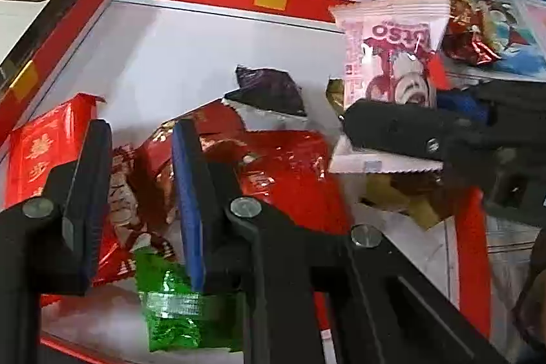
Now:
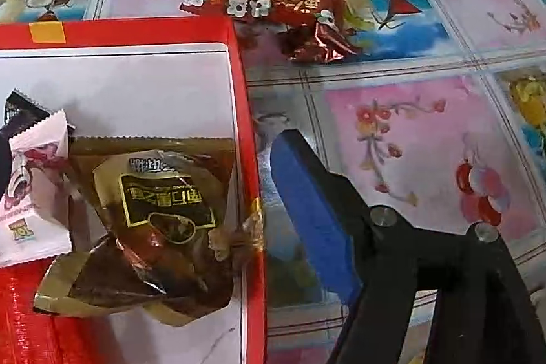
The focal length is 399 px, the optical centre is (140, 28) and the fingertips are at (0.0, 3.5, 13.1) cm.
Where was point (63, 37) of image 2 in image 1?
[283, 5]
